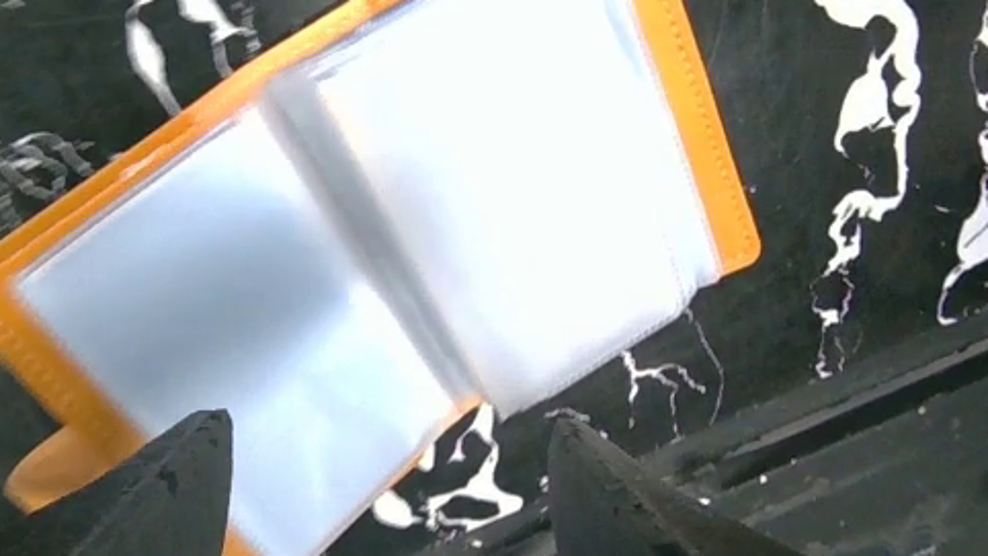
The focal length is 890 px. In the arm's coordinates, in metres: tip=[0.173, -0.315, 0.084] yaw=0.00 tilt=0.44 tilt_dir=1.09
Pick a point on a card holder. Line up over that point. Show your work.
Card holder: at (363, 224)
Where the gripper would land: (336, 303)
Offset right in the picture ≈ 0.006 m
Offset up in the picture ≈ 0.017 m
Picture right, in the arm's axes = (cos(yaw), sin(yaw)) = (cos(0.00), sin(0.00)) = (1.000, 0.000)
Picture up, in the arm's axes = (-sin(yaw), cos(yaw)) = (0.000, 1.000)
Move = offset right × picture right + offset up × picture up = 0.006 × (1.000, 0.000) + 0.017 × (0.000, 1.000) = (0.006, 0.017) m
New position = tip + move = (0.173, -0.315) + (0.006, 0.017) = (0.179, -0.298) m
Length of the move = √(0.006² + 0.017²) = 0.018 m
Lined up before the move (within 0.02 m)? 0.018 < 0.02, so yes
